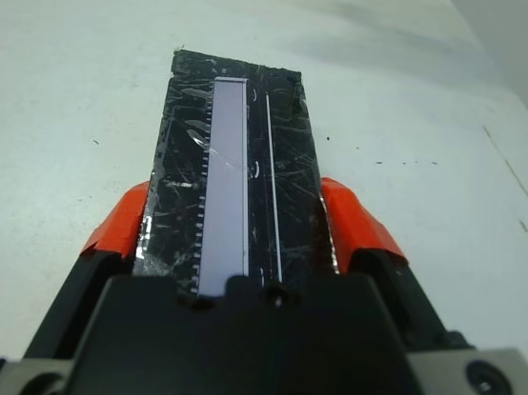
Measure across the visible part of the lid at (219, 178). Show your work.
Physical size: about 6.5 cm
Endpoints: (153, 166), (320, 197)
Size in the image = sqrt((320 - 153)^2 + (197 - 166)^2) = 170 px
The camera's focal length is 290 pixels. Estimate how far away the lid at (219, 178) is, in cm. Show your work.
Distance from the camera = focal length * physical size / size in the image = 290 * 6.5 / 170 = 11.1 cm
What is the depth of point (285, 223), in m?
0.104
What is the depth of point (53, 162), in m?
0.138
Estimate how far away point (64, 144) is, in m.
0.143
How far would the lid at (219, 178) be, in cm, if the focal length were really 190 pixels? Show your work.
Distance from the camera = focal length * physical size / size in the image = 190 * 6.5 / 170 = 7.3 cm
